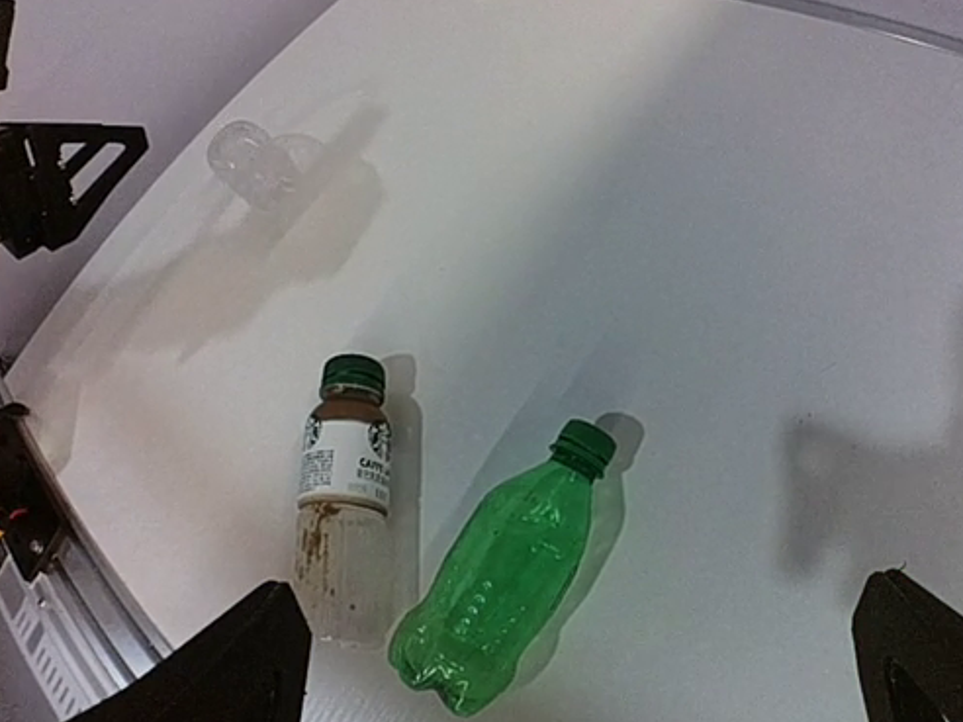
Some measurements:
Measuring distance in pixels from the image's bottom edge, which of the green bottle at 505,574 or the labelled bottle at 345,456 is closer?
the green bottle
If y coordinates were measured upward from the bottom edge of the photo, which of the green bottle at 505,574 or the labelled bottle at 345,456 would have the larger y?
the labelled bottle
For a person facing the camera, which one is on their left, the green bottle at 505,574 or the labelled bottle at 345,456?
the green bottle
